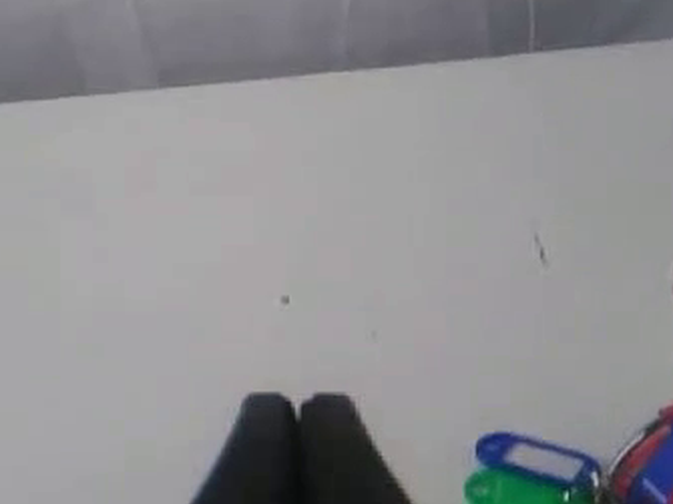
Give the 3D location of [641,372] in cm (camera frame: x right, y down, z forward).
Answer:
(12.8, 5.0, 43.0)

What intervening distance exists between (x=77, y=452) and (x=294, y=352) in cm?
10.6

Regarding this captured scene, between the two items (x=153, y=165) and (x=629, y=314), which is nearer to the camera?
(x=629, y=314)

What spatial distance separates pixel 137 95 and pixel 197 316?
298 millimetres

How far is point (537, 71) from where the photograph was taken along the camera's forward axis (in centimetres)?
70.0

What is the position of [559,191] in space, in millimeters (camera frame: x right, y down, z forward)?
(124, -34, 557)

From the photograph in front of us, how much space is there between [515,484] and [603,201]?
0.219m

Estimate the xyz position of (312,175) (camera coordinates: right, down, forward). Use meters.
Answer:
(-0.015, -0.047, 0.602)

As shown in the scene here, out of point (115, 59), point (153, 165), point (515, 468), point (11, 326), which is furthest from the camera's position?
point (115, 59)

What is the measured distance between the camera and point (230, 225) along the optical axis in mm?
559

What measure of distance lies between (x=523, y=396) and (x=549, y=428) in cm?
2.1

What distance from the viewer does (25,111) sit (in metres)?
0.727

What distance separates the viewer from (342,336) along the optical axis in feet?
1.528

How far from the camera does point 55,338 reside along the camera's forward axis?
1.587ft

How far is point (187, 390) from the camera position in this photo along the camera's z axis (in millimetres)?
441

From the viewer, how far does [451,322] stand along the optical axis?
46.8 centimetres

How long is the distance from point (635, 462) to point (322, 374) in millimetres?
138

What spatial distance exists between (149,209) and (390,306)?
7.10 inches

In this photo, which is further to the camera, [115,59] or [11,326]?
[115,59]

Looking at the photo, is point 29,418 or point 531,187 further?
point 531,187

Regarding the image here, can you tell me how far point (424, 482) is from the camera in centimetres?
38.4

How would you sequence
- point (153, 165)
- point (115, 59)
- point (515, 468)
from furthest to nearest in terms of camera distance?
point (115, 59) > point (153, 165) > point (515, 468)

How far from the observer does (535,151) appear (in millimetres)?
599
